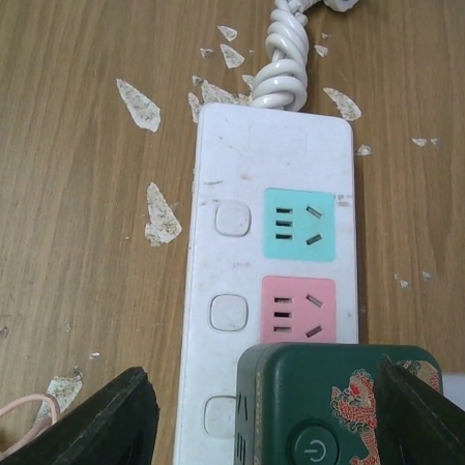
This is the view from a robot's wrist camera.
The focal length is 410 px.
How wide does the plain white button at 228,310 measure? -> 1.5 cm
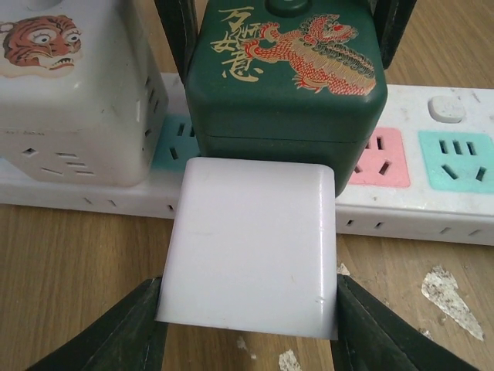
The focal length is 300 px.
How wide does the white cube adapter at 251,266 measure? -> 4.7 cm
